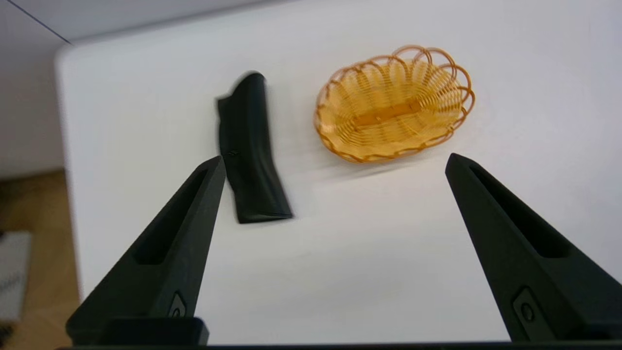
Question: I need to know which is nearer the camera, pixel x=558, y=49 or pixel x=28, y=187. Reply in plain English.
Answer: Pixel x=558, y=49 is nearer.

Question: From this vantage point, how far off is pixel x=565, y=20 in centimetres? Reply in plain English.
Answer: 41.7 cm.

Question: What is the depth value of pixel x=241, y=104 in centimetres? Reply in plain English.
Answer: Estimated at 36.5 cm.

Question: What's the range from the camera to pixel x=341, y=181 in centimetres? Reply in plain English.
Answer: It's about 39.2 cm away.

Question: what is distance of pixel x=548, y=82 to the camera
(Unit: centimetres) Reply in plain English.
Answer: Around 40.5 cm.

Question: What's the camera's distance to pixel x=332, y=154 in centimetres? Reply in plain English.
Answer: 39.7 cm, roughly.

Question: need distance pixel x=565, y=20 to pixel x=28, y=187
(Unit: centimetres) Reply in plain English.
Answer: That's roughly 156.5 cm.

